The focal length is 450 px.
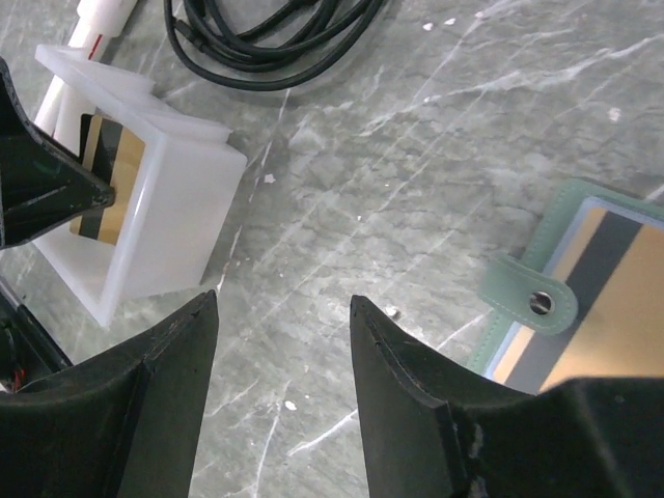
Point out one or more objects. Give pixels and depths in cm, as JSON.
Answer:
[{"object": "mid-table card holder", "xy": [515, 287], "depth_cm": 19.1}]

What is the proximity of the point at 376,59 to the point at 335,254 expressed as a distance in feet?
0.352

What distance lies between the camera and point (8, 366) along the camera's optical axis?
44.4 cm

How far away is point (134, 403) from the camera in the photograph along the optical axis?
72 millimetres

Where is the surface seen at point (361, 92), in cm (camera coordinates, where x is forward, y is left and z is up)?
(24.5, -1.6, 8.5)

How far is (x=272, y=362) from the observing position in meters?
0.288

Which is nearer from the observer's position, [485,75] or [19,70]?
[485,75]

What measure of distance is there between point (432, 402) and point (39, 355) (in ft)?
1.614

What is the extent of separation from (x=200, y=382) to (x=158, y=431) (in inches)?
1.43

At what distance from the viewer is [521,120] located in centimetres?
20.6

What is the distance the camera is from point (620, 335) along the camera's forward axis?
0.183 m

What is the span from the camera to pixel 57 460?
0.051 metres

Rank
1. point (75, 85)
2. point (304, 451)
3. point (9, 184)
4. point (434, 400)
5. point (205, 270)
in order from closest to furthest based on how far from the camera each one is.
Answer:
point (434, 400), point (9, 184), point (75, 85), point (304, 451), point (205, 270)

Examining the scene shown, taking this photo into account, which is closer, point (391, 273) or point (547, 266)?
point (547, 266)

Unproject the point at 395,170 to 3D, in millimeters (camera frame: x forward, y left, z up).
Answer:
(237, -33, 41)

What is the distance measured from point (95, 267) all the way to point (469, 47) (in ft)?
0.801

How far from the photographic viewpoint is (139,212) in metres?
0.231

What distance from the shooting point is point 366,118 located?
244 mm
